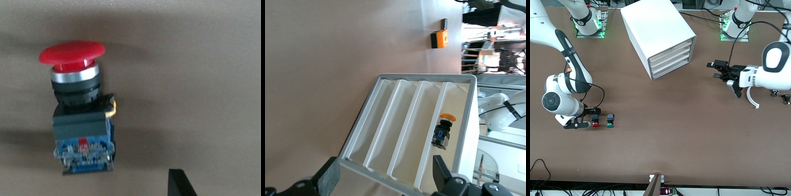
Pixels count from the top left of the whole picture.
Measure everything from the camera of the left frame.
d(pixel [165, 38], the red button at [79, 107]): 7 cm.
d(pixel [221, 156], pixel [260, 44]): 8 cm.
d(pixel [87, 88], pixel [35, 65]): 4 cm.
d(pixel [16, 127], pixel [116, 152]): 7 cm.
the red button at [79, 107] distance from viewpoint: 17 cm.
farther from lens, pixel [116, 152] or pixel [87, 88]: Pixel [116, 152].
